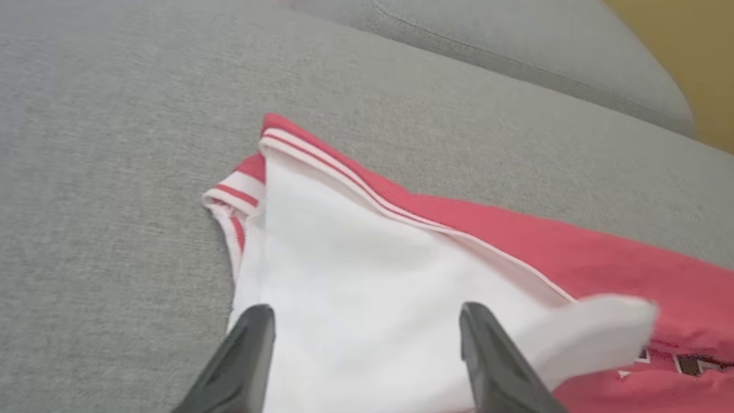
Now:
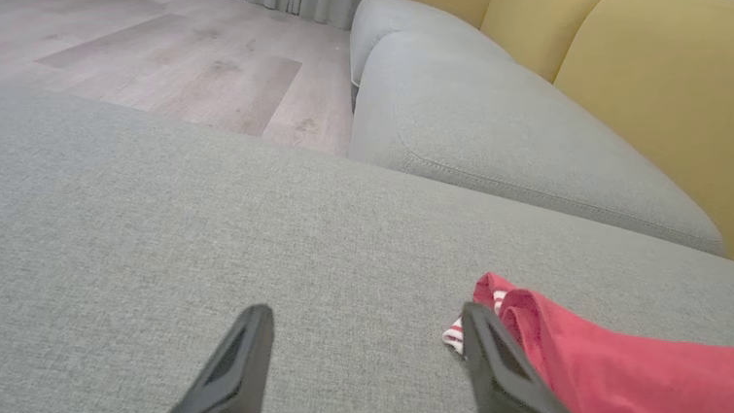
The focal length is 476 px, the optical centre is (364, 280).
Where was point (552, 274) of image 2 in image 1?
[547, 167]
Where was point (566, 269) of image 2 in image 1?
[560, 160]
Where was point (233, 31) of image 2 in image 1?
out of view
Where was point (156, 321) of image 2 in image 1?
[85, 245]
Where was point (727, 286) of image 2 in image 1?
[712, 177]
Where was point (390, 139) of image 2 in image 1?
out of view
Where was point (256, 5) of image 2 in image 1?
out of view
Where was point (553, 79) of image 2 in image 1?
out of view
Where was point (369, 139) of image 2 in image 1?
out of view
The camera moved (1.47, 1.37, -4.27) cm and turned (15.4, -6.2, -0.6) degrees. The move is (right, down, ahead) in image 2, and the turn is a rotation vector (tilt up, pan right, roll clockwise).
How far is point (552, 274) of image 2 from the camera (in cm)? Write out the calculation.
Match in image 1: (547, 167)
Lens distortion: small
Without the rotation = (547, 167) rotated by (-15.4, 6.2, 0.6) degrees = (604, 297)
Parallax in x = 604 − 552 = 52 px
Pixels from centre = 604 − 364 = 240 px
Depth = (focal length × move right − pixels from centre × move ahead) ÷ parallax = (476 × 1.47 − 240 × (-4.27)) ÷ 52 = (699.72 − (-1024.8)) ÷ 52 = 1724.52 ÷ 52 = 33.2 cm
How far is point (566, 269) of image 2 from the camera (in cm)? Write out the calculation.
Match in image 1: (560, 160)
Lens distortion: small
Without the rotation = (560, 160) rotated by (-15.4, 6.2, 0.6) degrees = (617, 290)
Parallax in x = 617 − 566 = 51 px
Pixels from centre = 617 − 364 = 253 px
Depth = (focal length × move right − pixels from centre × move ahead) ÷ parallax = (476 × 1.47 − 253 × (-4.27)) ÷ 51 = (699.72 − (-1080.31)) ÷ 51 = 1780.03 ÷ 51 = 34.9 cm
